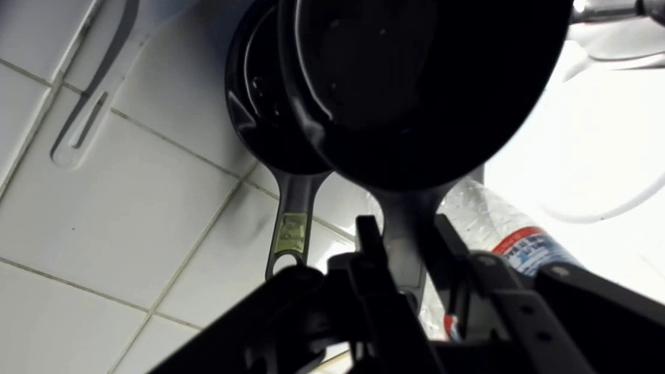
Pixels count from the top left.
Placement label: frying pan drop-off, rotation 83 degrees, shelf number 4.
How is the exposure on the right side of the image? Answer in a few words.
Overexposed and washed out
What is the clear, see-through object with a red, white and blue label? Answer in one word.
Bottle
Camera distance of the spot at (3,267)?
The camera is 24.9 cm from the spot at (3,267).
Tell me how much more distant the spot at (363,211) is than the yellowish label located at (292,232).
The spot at (363,211) sits 5.5 cm further back.
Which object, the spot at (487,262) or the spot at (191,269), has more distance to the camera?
It's the spot at (191,269).
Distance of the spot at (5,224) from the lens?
The depth is 23.9 cm.
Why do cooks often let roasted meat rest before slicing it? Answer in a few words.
So it keeps its juices
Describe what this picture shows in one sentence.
A black gripper is at the handle of a dark pan held above another dark pan on a white tiled surface, with a clear plastic bottle and white items nearby.
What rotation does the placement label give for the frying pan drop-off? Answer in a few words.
83 degrees
